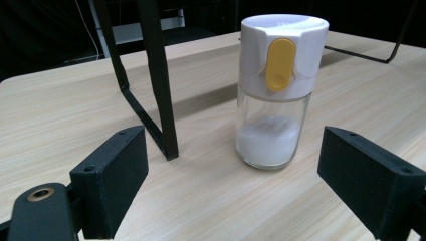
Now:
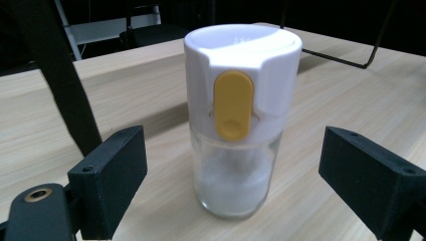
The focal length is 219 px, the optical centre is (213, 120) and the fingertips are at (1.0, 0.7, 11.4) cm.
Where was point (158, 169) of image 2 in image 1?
[202, 136]
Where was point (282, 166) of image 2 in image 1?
[307, 137]
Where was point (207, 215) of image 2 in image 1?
[246, 168]
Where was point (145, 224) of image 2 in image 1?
[195, 173]
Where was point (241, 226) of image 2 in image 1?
[274, 176]
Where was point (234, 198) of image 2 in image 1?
[270, 149]
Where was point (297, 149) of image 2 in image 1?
[320, 125]
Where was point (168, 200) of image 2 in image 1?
[213, 157]
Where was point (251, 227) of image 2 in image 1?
[282, 177]
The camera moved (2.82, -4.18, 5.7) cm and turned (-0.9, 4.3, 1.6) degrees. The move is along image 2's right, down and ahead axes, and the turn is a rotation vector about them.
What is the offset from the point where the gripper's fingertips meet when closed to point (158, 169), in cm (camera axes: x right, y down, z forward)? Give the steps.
Same point in image 1: (202, 136)
Lens distortion: small
Corrected for the turn = (202, 136) rotated by (0.9, -4.3, -1.6) degrees = (186, 133)
Disparity in y = 133 − 169 = -36 px
Pixels from centre = 133 − 120 = 13 px
Depth = (focal length × move down − pixels from centre × move ahead) ÷ disparity = (219 × (-4.18) − 13 × 5.7) ÷ (-36) = (-915.42 − 74.1) ÷ (-36) = -989.52 ÷ (-36) = 27.5 cm
Right of the camera = (x − centre x) × depth ÷ focal length = (158 − 213) × 27.5 ÷ 219 = -6.9 cm
Down from the camera = (y − centre y) × depth ÷ focal length = (169 − 120) × 27.5 ÷ 219 = 6.2 cm
From the fingertips = (right, down, depth) − fingertips = (-6.9, 6.2, 27.5) − (1.0, 0.7, 11.4) = (-7.9, 5.5, 16.1) cm
Would closing now pinch that exact spot? no
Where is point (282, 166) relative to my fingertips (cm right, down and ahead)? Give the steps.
Same point in image 1: (307, 137)
Lens distortion: small
Corrected for the turn = (307, 137) rotated by (0.9, -4.3, -1.6) degrees = (288, 131)
Disparity in y = 131 − 166 = -35 px
Pixels from centre = 131 − 120 = 11 px
Depth = (focal length × move down − pixels from centre × move ahead) ÷ disparity = (219 × (-4.18) − 11 × 5.7) ÷ (-35) = (-915.42 − 62.7) ÷ (-35) = -978.12 ÷ (-35) = 27.9 cm
Right of the camera = (x − centre x) × depth ÷ focal length = (282 − 213) × 27.9 ÷ 219 = 8.8 cm
Down from the camera = (y − centre y) × depth ÷ focal length = (166 − 120) × 27.9 ÷ 219 = 5.9 cm
From the fingertips = (right, down, depth) − fingertips = (8.8, 5.9, 27.9) − (1.0, 0.7, 11.4) = (7.8, 5.2, 16.5) cm
Would closing now pinch that exact spot? no
